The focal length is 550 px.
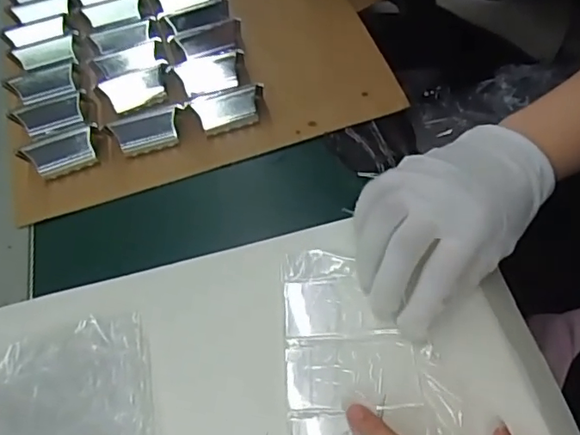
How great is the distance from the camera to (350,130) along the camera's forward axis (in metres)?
0.456

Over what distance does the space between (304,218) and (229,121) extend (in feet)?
0.372

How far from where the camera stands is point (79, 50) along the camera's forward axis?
541 millimetres

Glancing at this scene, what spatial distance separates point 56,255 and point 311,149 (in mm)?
214

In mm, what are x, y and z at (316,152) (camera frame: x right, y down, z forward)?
(21, -53, 449)

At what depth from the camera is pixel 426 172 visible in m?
0.346

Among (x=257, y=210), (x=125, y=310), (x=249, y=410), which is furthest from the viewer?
(x=257, y=210)

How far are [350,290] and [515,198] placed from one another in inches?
4.75

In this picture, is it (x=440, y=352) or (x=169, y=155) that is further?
(x=169, y=155)

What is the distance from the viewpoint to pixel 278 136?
46.2cm

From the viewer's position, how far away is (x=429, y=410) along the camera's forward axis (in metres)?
0.323

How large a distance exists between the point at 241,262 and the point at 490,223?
0.171 metres

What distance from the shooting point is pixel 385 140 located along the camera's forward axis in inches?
17.72

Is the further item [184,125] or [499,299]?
[184,125]

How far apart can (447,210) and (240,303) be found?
14.9cm

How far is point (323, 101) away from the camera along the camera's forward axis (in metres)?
0.470

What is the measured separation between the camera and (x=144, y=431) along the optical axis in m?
0.328

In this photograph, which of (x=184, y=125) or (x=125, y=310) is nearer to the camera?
(x=125, y=310)

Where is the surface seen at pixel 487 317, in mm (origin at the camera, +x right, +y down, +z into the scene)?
(128, 65, 357)

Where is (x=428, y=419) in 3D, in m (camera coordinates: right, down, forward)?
(0.080, 0.118, 0.320)

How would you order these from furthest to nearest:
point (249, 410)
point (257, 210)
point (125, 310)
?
point (257, 210), point (125, 310), point (249, 410)

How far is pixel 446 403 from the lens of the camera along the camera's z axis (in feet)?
1.063

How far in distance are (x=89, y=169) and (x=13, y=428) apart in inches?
8.23
